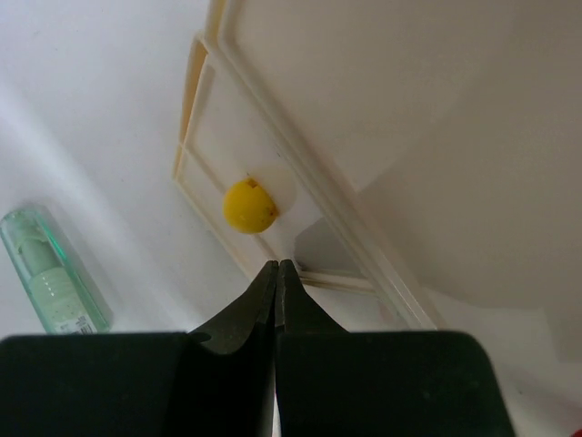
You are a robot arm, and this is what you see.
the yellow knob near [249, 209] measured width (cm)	1.9
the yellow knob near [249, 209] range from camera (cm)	11.9
